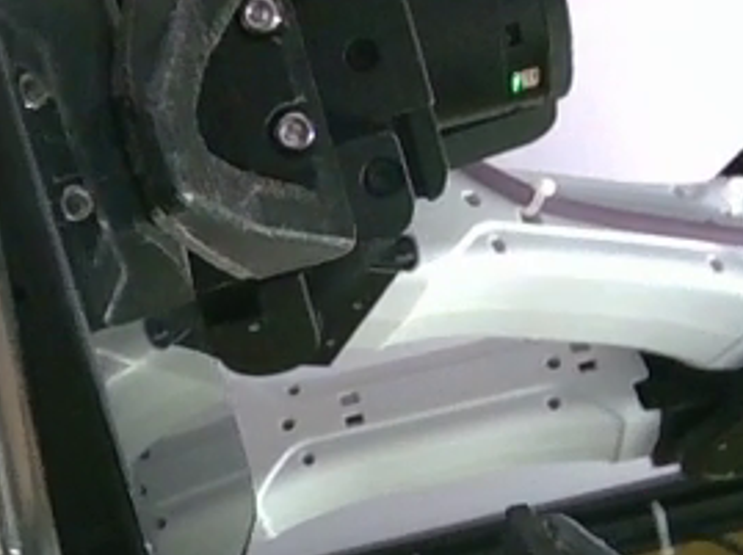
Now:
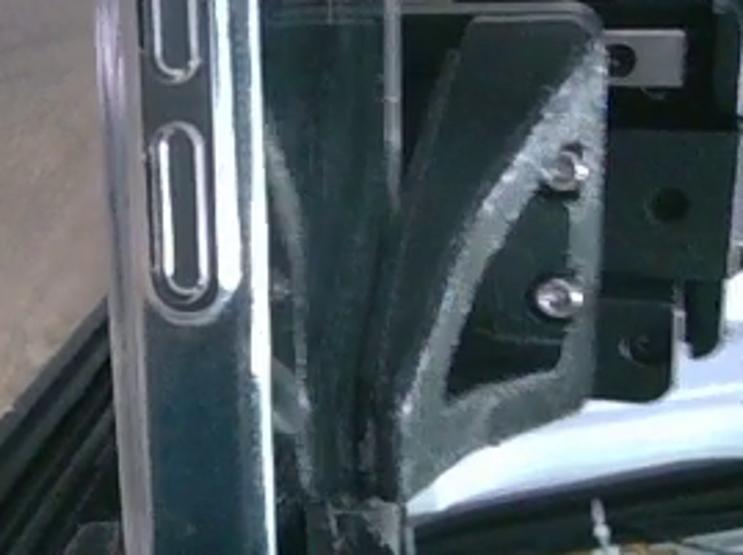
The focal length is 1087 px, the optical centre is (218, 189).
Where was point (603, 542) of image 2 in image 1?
out of view
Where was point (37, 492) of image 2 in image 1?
out of view
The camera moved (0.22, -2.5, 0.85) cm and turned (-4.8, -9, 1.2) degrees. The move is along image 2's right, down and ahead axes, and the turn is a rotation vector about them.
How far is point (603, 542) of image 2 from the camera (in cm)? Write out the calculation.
Same point in image 1: out of view, so can't triangulate
Depth ≈ 81.0 cm
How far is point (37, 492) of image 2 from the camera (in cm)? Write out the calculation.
Same point in image 1: out of view, so can't triangulate
Depth ≈ 48.9 cm
